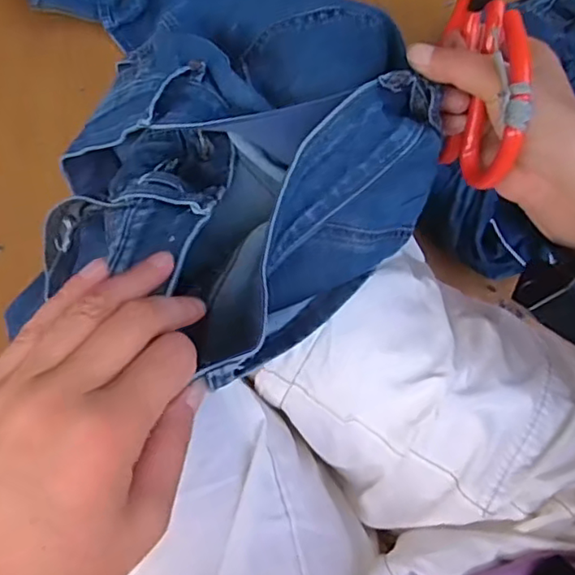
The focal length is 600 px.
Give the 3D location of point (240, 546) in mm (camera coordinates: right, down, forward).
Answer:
(-27, 154, 384)

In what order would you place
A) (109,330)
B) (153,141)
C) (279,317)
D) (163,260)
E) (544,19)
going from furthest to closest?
(544,19) → (153,141) → (279,317) → (163,260) → (109,330)

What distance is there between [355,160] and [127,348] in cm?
16.0

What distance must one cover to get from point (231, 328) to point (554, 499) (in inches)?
9.08

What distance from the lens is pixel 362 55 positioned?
1.247ft

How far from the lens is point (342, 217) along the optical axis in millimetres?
344

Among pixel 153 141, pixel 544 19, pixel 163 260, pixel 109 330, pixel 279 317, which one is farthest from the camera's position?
pixel 544 19

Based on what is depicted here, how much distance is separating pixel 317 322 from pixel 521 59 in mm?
194

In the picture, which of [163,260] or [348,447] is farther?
[348,447]

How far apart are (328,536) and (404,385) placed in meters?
0.120

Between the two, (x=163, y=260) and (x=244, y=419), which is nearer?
(x=163, y=260)

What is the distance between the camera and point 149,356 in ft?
0.822

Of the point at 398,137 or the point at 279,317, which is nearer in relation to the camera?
the point at 398,137

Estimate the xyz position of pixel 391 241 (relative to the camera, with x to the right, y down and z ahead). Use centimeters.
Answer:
(6.5, -2.9, 36.5)

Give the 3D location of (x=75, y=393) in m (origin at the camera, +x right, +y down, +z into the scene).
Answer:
(-0.078, 0.038, 0.232)

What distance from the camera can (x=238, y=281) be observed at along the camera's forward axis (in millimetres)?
350

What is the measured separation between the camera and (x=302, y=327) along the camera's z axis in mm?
381

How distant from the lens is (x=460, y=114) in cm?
35.2

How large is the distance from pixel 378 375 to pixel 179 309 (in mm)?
153

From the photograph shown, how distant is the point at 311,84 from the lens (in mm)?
369

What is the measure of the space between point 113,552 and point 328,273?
18.5 centimetres

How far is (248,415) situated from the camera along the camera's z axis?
0.416 metres

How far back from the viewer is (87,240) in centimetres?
35.0
